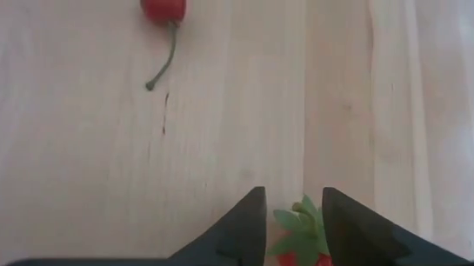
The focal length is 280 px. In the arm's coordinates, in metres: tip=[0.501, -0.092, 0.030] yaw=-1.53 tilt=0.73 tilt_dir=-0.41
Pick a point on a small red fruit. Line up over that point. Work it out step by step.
Small red fruit: at (305, 262)
Going straight down, the gripper lands at: (257, 211)
Offset right in the image ≈ 0.016 m
Offset up in the image ≈ -0.023 m
Image right, in the arm's axes = (cos(yaw), sin(yaw)) = (cos(-1.53), sin(-1.53)) = (0.041, -0.999)
Image up, in the arm's axes = (-sin(yaw), cos(yaw)) = (0.999, 0.041)
Move = offset right · image right + offset up · image up = 0.016 · (0.041, -0.999) + (-0.023) · (0.999, 0.041) = (-0.022, -0.017) m
Goal = tip + move = (0.501, -0.092) + (-0.022, -0.017) = (0.479, -0.109) m
Distance to move = √((-0.022)² + (-0.017)²) = 0.028 m
Already lined up (within 0.02 m)? 0.028 ≥ 0.02, so no
